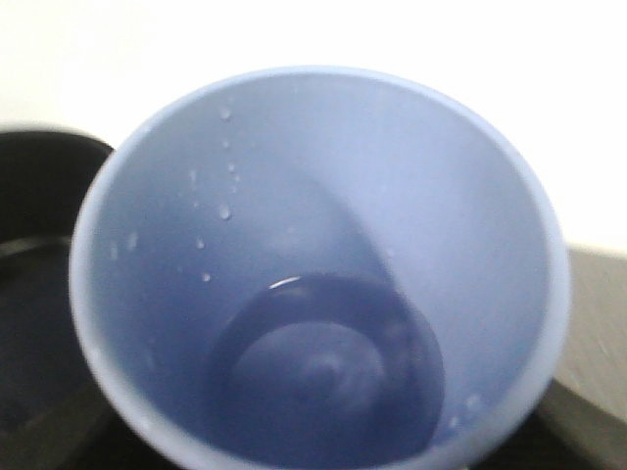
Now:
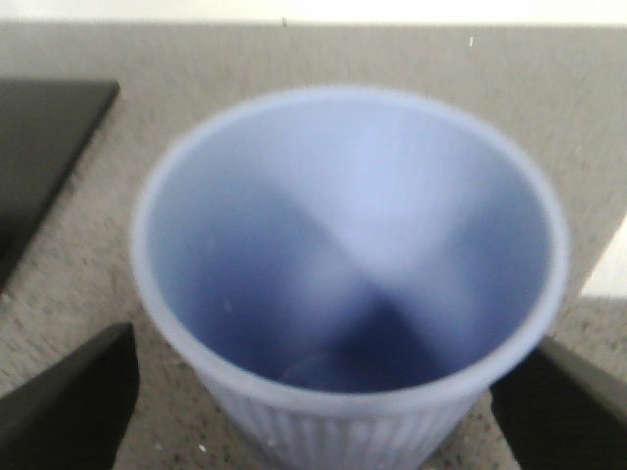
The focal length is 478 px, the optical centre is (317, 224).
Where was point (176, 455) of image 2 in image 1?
out of view
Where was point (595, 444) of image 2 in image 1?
on the gripper
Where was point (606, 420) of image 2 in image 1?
on the gripper
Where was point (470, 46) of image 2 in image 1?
out of view
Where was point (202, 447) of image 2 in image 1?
out of view
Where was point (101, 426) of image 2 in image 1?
on the gripper
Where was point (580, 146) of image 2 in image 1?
out of view
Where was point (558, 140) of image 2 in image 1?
out of view
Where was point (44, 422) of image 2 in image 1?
on the gripper
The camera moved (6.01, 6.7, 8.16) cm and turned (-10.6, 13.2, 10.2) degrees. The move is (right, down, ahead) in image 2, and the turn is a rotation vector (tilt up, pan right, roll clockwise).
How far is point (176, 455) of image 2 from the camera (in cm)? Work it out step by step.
Match in image 1: out of view, so can't triangulate
Depth by eye: about 16.5 cm
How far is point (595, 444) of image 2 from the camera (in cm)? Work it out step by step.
Match in image 1: it moves with the camera, so can't triangulate
Depth by eye: about 7.7 cm
